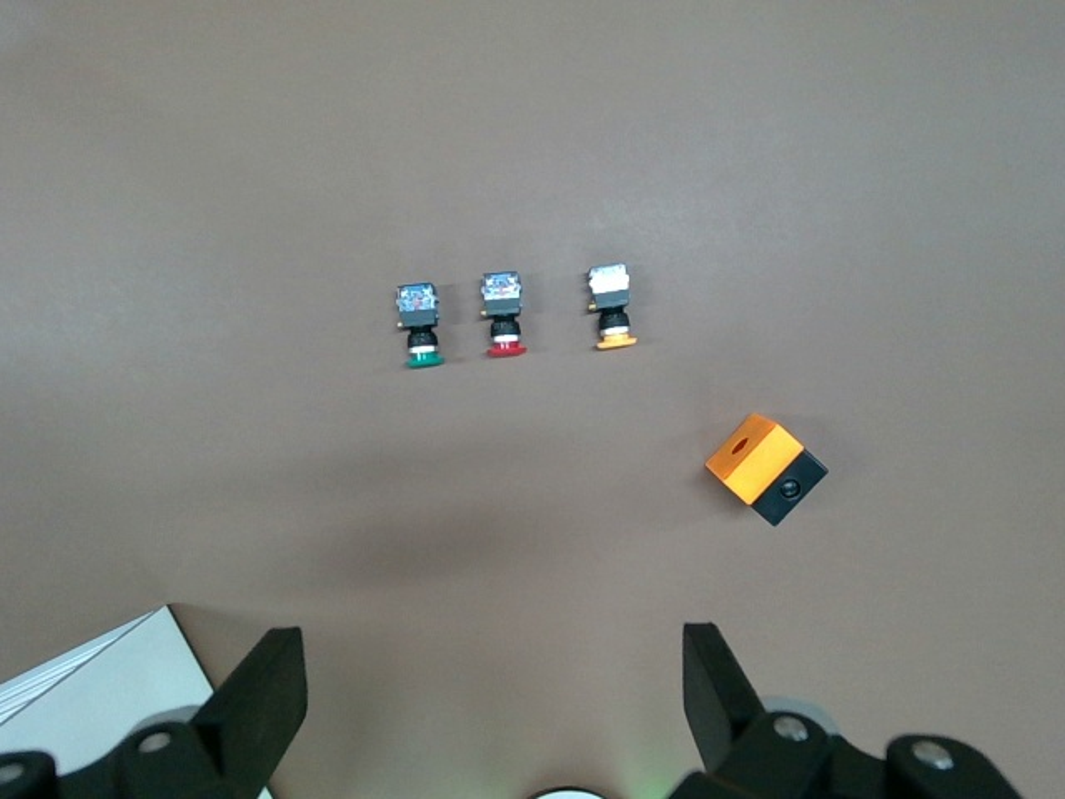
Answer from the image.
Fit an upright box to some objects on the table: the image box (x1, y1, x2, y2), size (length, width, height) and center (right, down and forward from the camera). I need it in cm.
orange and black block: [706, 414, 827, 526], [7.3, 7.3, 7.5], [21.6, 6.1, 61.3] cm
orange and black block: [587, 263, 637, 350], [7.8, 3.6, 2.7], [7.6, -8.9, 62.2] cm

